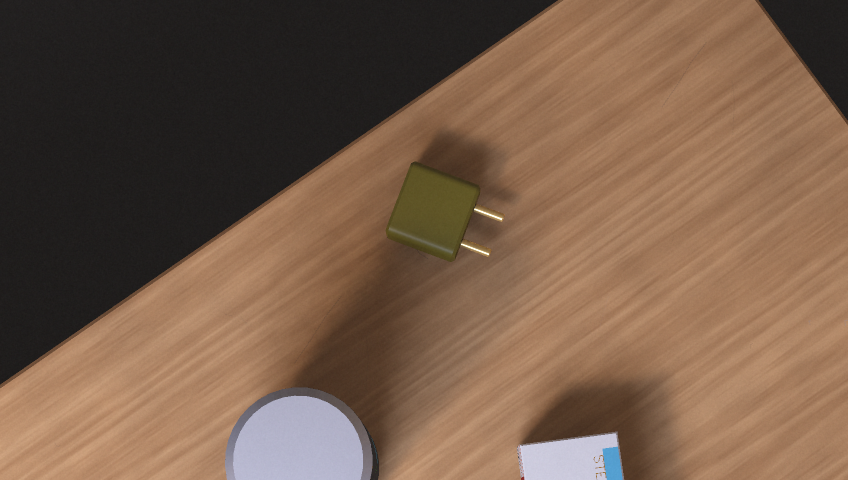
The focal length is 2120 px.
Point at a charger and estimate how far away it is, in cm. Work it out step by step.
Position in the image: (436, 213)
Opposite edges: (433, 254), (461, 178)
Size in pixels = √((461 - 433)² + (254 - 178)²) = 81 px
True size ≈ 4.0 cm
Depth = focal length · true size / size in pixels = 2120 · 4.0 / 81 = 104.7 cm
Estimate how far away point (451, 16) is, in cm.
198.1
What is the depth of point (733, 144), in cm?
108.4
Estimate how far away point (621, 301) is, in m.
1.073
